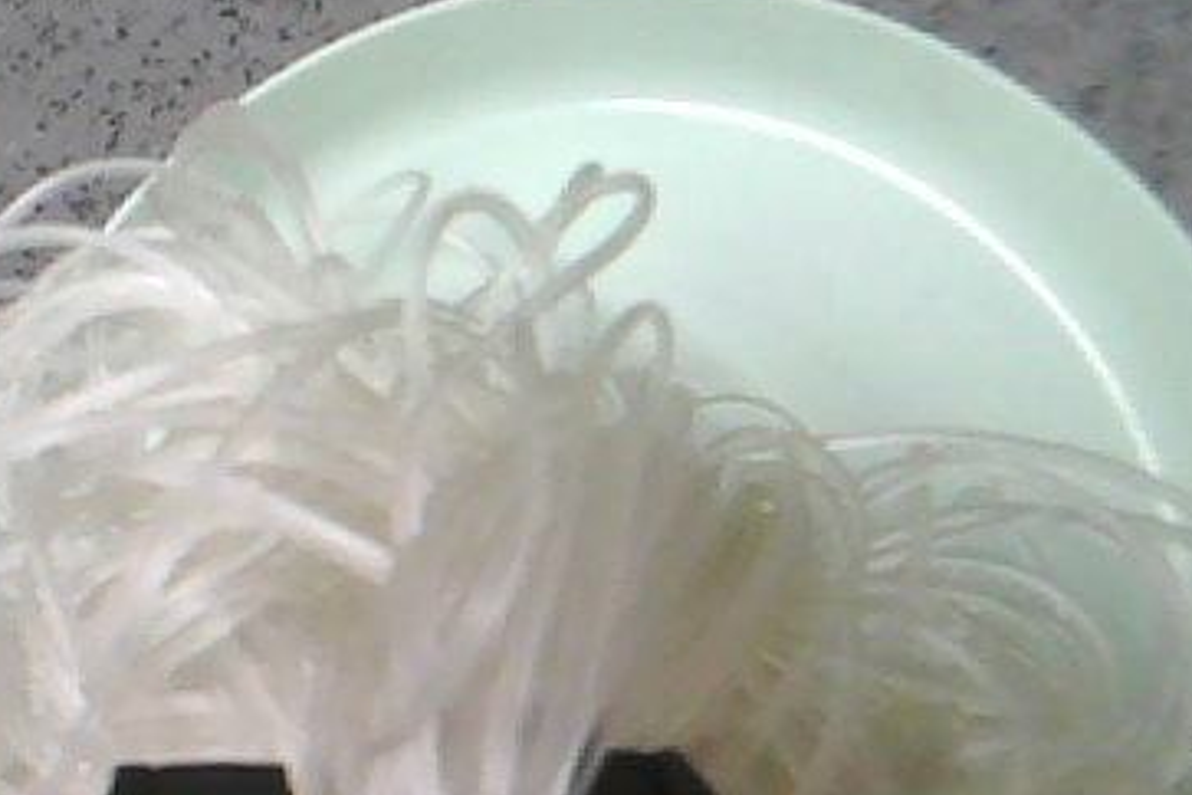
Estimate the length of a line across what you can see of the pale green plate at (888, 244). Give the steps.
True size ≈ 5.5 cm
Edge pixels: (775, 395), (907, 30)
Size in the image = √((907 − 775)² + (395 − 30)²) = 388 px
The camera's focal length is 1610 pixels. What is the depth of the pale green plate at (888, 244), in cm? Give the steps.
Distance = focal length × true size / size in the image = 1610 × 5.5 / 388 = 22.8 cm
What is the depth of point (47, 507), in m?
0.141
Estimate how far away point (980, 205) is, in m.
0.234
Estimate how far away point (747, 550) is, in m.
0.133
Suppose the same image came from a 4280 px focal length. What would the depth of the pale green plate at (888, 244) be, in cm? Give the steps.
Distance = focal length × true size / size in the image = 4280 × 5.5 / 388 = 60.7 cm
